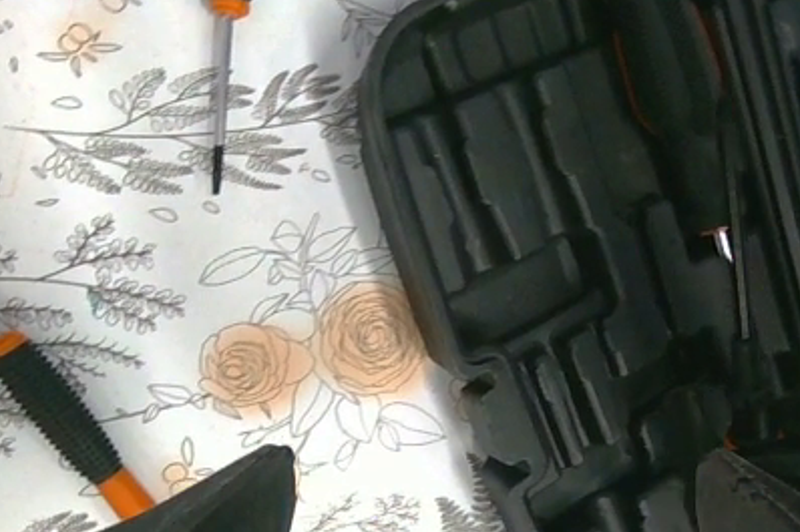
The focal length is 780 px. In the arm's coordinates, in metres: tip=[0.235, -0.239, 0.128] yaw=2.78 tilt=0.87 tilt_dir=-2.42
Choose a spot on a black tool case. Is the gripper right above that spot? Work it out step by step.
Black tool case: at (561, 290)
Going straight down, the gripper lands at: (319, 379)
Offset right in the image ≈ 0.082 m
Offset up in the image ≈ 0.028 m
Image right, in the arm's axes = (cos(yaw), sin(yaw)) = (cos(2.78), sin(2.78)) = (-0.935, 0.354)
Image up, in the arm's axes = (-sin(yaw), cos(yaw)) = (-0.354, -0.935)
Move = offset right × image right + offset up × image up = 0.082 × (-0.935, 0.354) + 0.028 × (-0.354, -0.935) = (-0.087, 0.003) m
Target = tip + move = (0.235, -0.239) + (-0.087, 0.003) = (0.148, -0.236) m
Distance to move = √((-0.087)² + 0.003²) = 0.087 m
Lined up (within 0.02 m)? 0.087 ≥ 0.02, so no
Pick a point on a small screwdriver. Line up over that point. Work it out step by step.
Small screwdriver: at (670, 59)
Going straight down, the gripper lands at: (319, 379)
Offset right in the image ≈ 0.109 m
Offset up in the image ≈ 0.104 m
Image right, in the arm's axes = (cos(yaw), sin(yaw)) = (cos(2.78), sin(2.78)) = (-0.935, 0.354)
Image up, in the arm's axes = (-sin(yaw), cos(yaw)) = (-0.354, -0.935)
Move = offset right × image right + offset up × image up = 0.109 × (-0.935, 0.354) + 0.104 × (-0.354, -0.935) = (-0.139, -0.059) m
Target = tip + move = (0.235, -0.239) + (-0.139, -0.059) = (0.096, -0.298) m
Distance to move = √((-0.139)² + (-0.059)²) = 0.151 m
Lined up before moving (within 0.02 m)? 0.151 ≥ 0.02, so no
